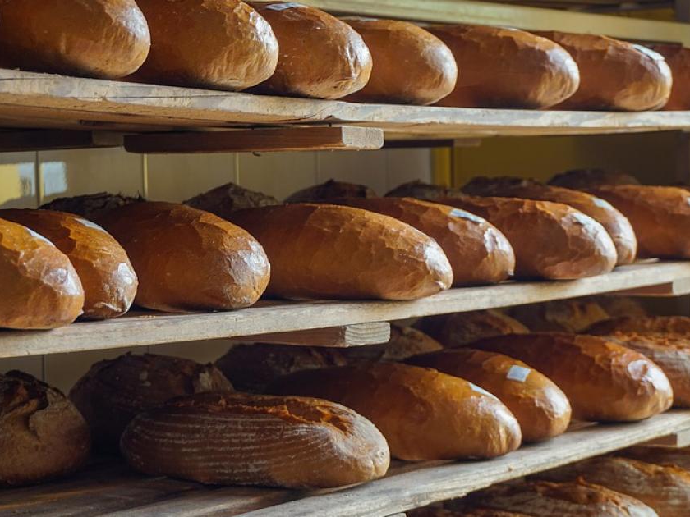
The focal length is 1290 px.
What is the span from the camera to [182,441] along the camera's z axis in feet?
7.99

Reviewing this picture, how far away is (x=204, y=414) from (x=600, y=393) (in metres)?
1.07

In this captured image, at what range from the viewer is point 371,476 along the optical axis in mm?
2423

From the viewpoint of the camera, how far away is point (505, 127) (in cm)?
288

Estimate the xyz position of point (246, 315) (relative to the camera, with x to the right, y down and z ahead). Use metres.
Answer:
(-0.17, 0.10, 2.24)

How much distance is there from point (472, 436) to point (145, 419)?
0.68 metres

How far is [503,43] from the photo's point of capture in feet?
9.64

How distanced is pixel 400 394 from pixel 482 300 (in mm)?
264

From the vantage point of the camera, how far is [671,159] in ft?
14.8

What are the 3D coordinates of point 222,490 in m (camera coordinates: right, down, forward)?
(-0.23, 0.43, 2.40)

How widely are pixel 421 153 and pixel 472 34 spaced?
1245 millimetres

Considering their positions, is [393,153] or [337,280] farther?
[393,153]

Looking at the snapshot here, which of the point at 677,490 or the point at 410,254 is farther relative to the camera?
the point at 677,490

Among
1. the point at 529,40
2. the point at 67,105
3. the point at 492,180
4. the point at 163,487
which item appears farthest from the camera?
the point at 492,180

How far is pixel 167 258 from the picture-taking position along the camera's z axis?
226 centimetres

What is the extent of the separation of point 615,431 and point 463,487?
0.62 m

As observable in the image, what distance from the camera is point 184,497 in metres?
2.34

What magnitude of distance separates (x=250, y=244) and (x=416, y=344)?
3.84ft

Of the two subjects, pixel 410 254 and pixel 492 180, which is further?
pixel 492 180

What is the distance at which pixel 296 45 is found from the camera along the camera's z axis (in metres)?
2.31

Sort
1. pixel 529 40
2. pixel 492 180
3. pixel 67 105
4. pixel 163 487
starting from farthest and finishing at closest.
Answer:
pixel 492 180, pixel 529 40, pixel 163 487, pixel 67 105

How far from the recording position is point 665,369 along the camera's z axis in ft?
10.8

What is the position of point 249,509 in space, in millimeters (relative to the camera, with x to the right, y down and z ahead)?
(-171, 448, 2302)
